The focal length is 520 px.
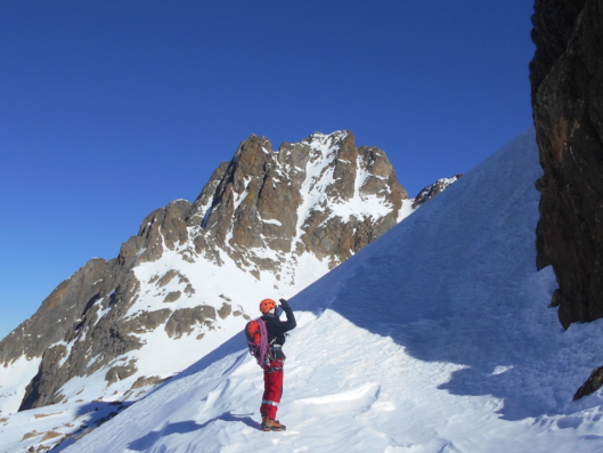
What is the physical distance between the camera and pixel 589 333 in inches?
440

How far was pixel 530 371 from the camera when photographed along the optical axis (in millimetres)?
10744

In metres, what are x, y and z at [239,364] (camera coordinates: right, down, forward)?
(-1.72, 3.85, 14.54)

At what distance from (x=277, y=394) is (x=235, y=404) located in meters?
2.74

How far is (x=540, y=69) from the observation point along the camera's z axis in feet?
56.1

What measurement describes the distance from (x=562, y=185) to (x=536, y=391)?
673cm

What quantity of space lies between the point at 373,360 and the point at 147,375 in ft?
238

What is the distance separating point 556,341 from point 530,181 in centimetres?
1447

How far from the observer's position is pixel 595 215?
41.0 ft

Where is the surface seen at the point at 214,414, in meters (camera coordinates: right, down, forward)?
(-1.93, 4.19, 11.58)

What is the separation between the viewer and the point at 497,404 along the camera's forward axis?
9.28 metres

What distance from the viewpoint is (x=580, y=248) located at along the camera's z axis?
1346cm

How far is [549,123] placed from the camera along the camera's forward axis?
13.9m

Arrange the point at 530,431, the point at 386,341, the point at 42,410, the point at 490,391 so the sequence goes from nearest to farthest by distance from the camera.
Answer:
the point at 530,431 < the point at 490,391 < the point at 386,341 < the point at 42,410

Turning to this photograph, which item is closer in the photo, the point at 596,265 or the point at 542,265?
the point at 596,265

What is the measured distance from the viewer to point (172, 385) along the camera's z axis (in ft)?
62.2

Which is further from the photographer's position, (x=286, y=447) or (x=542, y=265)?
(x=542, y=265)

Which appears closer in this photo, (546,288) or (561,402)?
(561,402)

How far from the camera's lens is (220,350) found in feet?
73.7

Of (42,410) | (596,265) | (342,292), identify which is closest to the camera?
(596,265)

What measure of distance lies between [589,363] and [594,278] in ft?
10.8

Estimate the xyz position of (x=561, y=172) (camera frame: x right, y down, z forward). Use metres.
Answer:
(6.87, -1.41, 13.98)

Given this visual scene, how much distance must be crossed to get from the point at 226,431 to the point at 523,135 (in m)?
27.4
